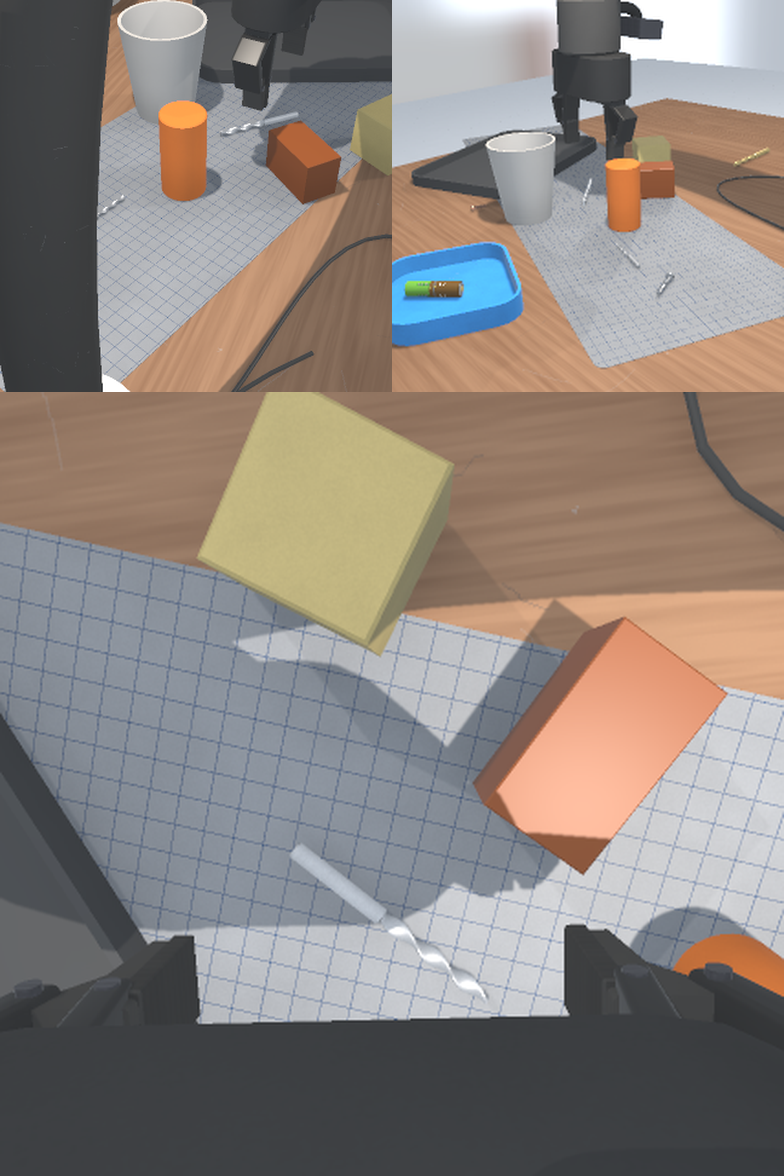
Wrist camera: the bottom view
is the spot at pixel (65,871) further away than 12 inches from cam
No

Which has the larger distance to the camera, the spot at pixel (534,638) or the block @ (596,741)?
spot at pixel (534,638)

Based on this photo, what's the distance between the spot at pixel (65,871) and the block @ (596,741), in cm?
16.1

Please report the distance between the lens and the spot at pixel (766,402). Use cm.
16.6

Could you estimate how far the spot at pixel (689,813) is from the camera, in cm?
18.5

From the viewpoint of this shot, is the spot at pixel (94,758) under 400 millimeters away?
Yes

